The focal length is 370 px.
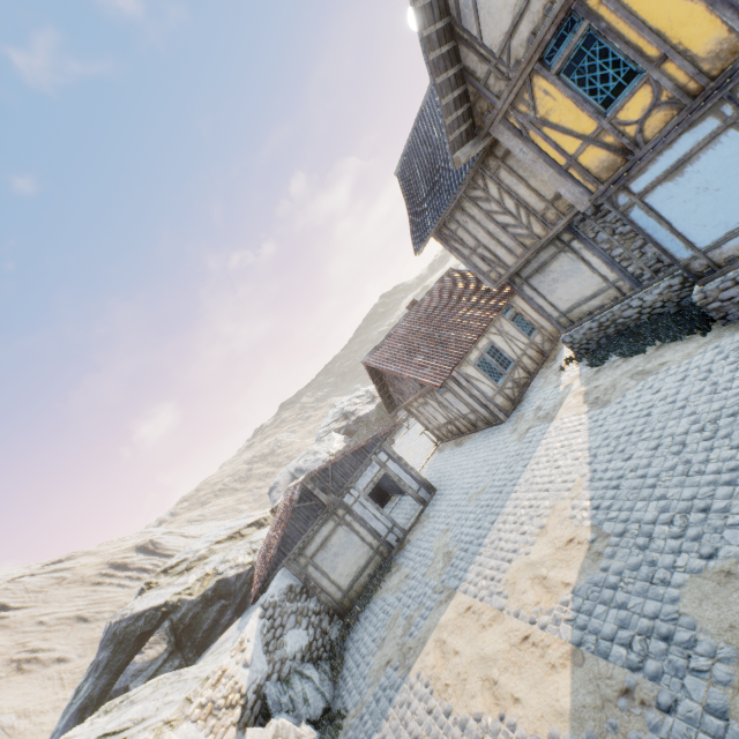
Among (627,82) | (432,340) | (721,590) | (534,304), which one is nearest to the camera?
(721,590)

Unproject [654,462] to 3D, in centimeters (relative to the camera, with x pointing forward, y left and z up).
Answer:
(706, -544, -178)

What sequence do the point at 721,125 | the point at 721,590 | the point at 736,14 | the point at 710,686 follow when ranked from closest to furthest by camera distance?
the point at 710,686
the point at 721,590
the point at 736,14
the point at 721,125

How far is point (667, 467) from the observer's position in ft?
22.0

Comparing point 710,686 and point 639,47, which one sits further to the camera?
point 639,47

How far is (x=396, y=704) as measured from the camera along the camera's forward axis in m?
7.94

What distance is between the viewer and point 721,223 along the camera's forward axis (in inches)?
288

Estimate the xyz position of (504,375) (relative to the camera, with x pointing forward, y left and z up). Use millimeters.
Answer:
(15414, -5612, -265)

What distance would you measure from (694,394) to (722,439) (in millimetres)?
1586

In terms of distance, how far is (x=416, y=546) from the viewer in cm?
1302

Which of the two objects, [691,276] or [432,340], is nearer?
[691,276]

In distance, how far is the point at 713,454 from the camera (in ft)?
20.2

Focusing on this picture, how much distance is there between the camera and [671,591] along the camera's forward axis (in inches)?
202

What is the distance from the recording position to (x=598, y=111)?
739 cm

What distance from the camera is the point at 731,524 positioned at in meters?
5.12

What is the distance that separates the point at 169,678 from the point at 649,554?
1565 centimetres

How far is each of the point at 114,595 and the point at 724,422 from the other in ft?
181

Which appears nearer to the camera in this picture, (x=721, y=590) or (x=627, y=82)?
(x=721, y=590)

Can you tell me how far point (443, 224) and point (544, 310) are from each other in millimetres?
4728

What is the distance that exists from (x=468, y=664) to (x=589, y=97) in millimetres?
11374

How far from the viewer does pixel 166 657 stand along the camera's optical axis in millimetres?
19250

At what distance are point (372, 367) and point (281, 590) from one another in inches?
382

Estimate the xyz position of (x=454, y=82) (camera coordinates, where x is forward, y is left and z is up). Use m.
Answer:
(8.27, -1.90, 6.42)
